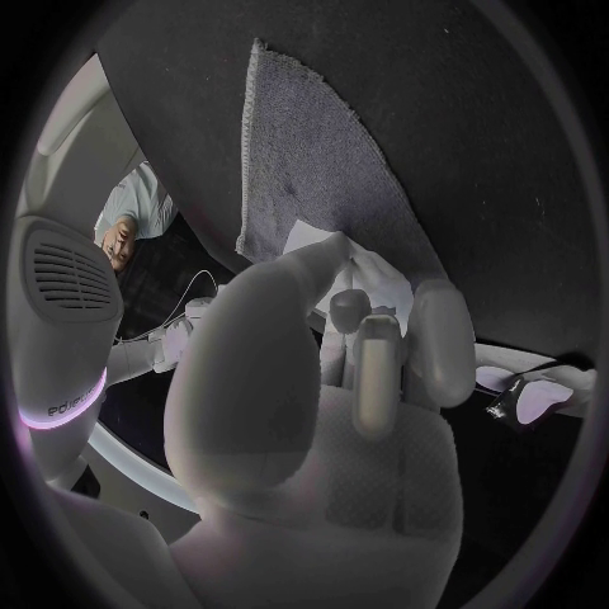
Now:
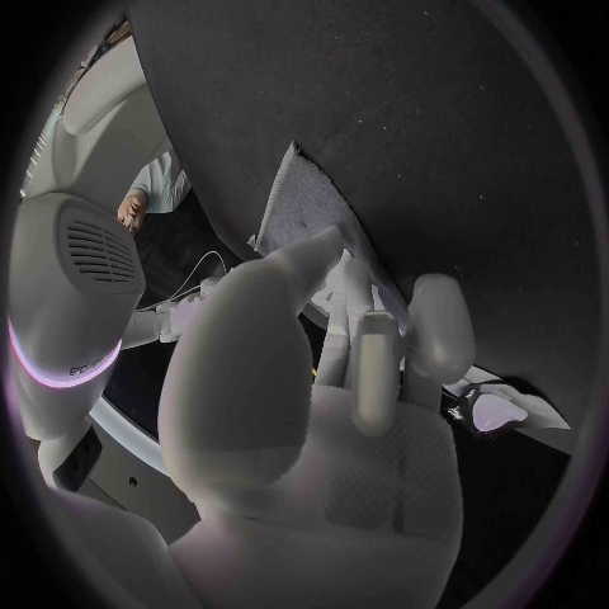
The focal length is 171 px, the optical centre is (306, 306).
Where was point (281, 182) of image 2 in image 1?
[251, 128]
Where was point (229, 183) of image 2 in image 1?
[198, 170]
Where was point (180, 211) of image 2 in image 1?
[172, 234]
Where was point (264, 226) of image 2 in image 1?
[245, 219]
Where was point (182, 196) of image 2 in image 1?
[171, 217]
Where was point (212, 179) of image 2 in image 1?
[182, 174]
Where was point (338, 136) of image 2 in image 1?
[327, 0]
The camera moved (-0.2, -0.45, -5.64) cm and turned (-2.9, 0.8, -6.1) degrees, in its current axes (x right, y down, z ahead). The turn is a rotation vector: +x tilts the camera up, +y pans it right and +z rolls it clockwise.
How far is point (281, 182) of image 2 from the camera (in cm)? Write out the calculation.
In image 1: (251, 128)
Lens distortion: too large to triangulate
Estimated depth ≈ 12.4 cm
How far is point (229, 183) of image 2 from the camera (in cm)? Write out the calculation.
In image 1: (198, 170)
Lens distortion: too large to triangulate
Estimated depth ≈ 18.2 cm
